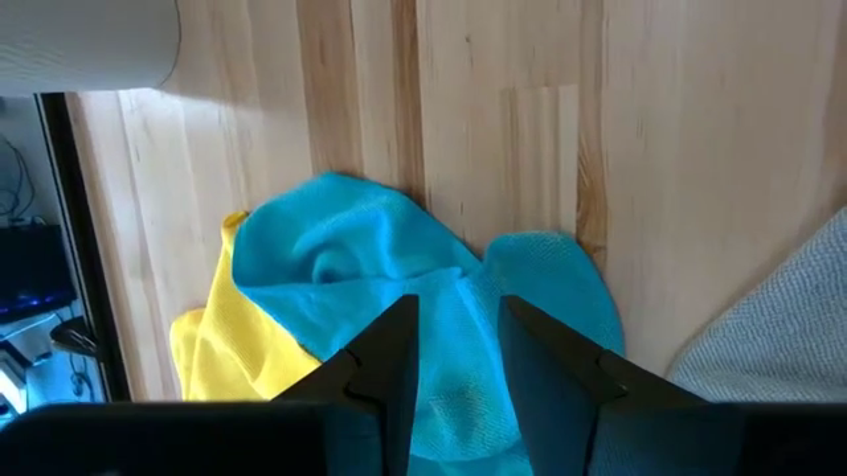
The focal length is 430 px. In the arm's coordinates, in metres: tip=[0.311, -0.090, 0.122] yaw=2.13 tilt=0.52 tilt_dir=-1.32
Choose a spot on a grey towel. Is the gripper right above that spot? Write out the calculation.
Grey towel: pixel (765, 356)
Going straight down, the gripper lands at: (567, 235)
Offset right in the picture ~ 0.088 m
Offset up in the picture ~ -0.048 m
Picture right, in the arm's axes = (cos(yaw), sin(yaw)) = (cos(2.13), sin(2.13)) = (-0.531, 0.848)
Picture up, in the arm's axes = (-sin(yaw), cos(yaw)) = (-0.848, -0.531)
Move = offset right * picture right + offset up * picture up = 0.088 * (-0.531, 0.848) + (-0.048) * (-0.848, -0.531) = (-0.006, 0.100) m
Goal = tip + move = (0.311, -0.090) + (-0.006, 0.100) = (0.305, 0.010) m
Length of the move = sqrt((-0.006)**2 + 0.100**2) = 0.100 m
Lined up (within 0.02 m)? 0.100 >= 0.02, so no
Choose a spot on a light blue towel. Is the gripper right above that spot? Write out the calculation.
Light blue towel: pixel (342, 249)
Going straight down, the gripper lands at: (567, 235)
Offset right in the picture ~ -0.147 m
Offset up in the picture ~ -0.021 m
Picture right, in the arm's axes = (cos(yaw), sin(yaw)) = (cos(2.13), sin(2.13)) = (-0.531, 0.848)
Picture up, in the arm's axes = (-sin(yaw), cos(yaw)) = (-0.848, -0.531)
Move = offset right * picture right + offset up * picture up = -0.147 * (-0.531, 0.848) + (-0.021) * (-0.848, -0.531) = (0.096, -0.114) m
Goal = tip + move = (0.311, -0.090) + (0.096, -0.114) = (0.407, -0.204) m
Length of the move = sqrt(0.096**2 + (-0.114)**2) = 0.149 m
Lined up (within 0.02 m)? 0.149 >= 0.02, so no
